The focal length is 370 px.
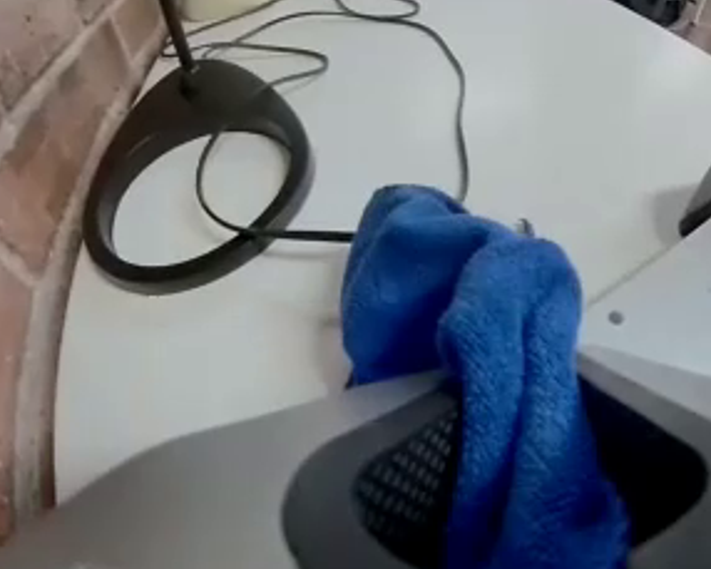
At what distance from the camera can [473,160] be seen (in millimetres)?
209

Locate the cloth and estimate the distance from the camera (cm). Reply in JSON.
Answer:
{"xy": [493, 371], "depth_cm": 8.8}

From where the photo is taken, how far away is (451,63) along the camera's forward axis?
277mm

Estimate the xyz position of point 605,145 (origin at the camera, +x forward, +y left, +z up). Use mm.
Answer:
(196, -160, 87)

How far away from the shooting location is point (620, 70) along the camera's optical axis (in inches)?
9.44

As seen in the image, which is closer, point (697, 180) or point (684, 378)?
point (684, 378)

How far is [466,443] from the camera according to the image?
90 mm

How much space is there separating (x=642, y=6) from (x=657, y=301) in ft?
6.298

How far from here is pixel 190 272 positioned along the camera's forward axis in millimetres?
193

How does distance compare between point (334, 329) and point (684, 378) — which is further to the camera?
point (334, 329)

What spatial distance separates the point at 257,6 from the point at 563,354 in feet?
1.677

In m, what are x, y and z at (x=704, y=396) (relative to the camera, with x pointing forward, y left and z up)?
(0.059, -0.069, -0.030)

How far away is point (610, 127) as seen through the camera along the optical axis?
0.669 feet

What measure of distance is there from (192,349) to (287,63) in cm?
25.4

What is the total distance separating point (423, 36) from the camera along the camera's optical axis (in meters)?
0.313

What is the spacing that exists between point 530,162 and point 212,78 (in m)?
0.245

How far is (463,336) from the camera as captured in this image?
0.309 feet

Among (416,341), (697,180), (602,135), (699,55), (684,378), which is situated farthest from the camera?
(699,55)
